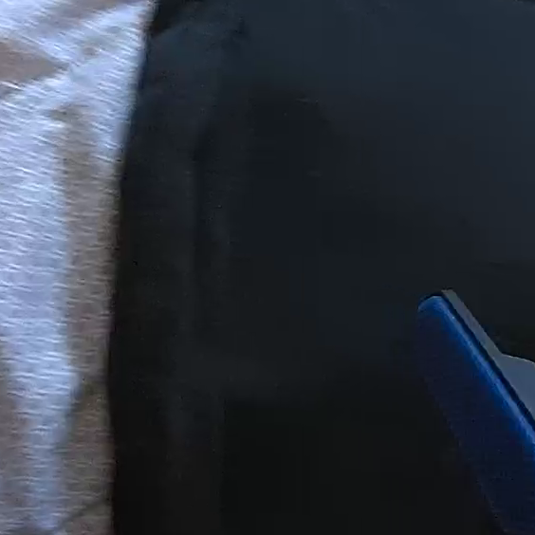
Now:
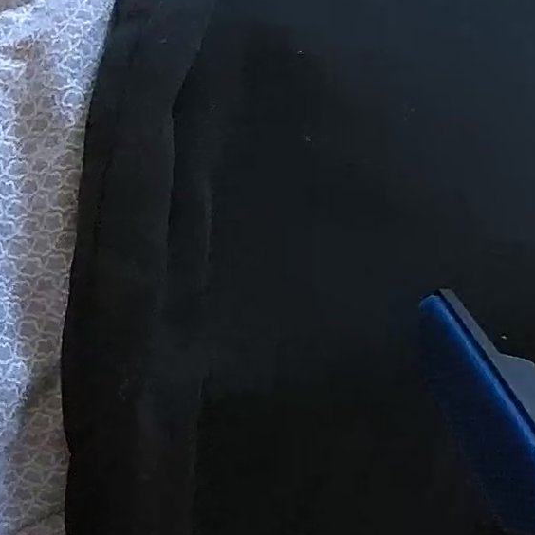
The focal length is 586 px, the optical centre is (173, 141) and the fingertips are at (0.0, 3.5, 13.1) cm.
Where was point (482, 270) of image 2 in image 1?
[482, 279]
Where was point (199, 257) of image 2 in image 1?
[218, 281]
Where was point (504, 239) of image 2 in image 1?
[500, 253]
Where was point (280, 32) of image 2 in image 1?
[284, 84]
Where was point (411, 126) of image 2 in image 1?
[407, 158]
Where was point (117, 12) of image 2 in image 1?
[141, 77]
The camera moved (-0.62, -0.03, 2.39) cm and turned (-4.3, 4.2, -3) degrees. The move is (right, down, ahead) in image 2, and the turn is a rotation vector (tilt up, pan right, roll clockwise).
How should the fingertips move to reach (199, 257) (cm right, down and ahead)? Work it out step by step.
In image 1: (218, 281)
Lens distortion: small
With the camera's turn undone = (218, 281) rotated by (4.3, -4.2, 3) degrees = (168, 236)
Shift in x = 168 − 199 = -31 px
Pixels from centre = 168 − 173 = -5 px
Depth = (focal length × move right − pixels from centre × move ahead) / shift = (586 × (-0.62) − (-5) × 2.39) / (-31) = (-363.32 − (-11.95)) / (-31) = -351.37 / (-31) = 11.3 cm
Right of the camera = (x − centre x) × depth / focal length = (199 − 173) × 11.3 / 586 = 0.5 cm
Down from the camera = (y − centre y) × depth / focal length = (257 − 141) × 11.3 / 586 = 2.2 cm
From the fingertips = (right, down, depth) − fingertips = (0.5, 2.2, 11.3) − (0.0, 3.5, 13.1) = (0.5, -1.3, -1.8) cm
Between the fingers? maybe
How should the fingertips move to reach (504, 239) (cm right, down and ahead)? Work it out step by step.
In image 1: (500, 253)
Lens distortion: large, but it mostly cancels out here
With the camera's turn undone = (500, 253) rotated by (4.3, -4.2, 3) degrees = (437, 220)
Shift in x = 437 − 504 = -67 px
Pixels from centre = 437 − 173 = 264 px
Depth = (focal length × move right − pixels from centre × move ahead) / shift = (586 × (-0.62) − 264 × 2.39) / (-67) = (-363.32 − 630.96) / (-67) = -994.28 / (-67) = 14.8 cm
Right of the camera ≈ 9.5 cm
Down from the camera ≈ 2.8 cm
From the fingertips = (right, down, depth) − fingertips = (9.5, 2.8, 14.8) − (0.0, 3.5, 13.1) = (9.5, -0.7, 1.7) cm
Between the fingers? no
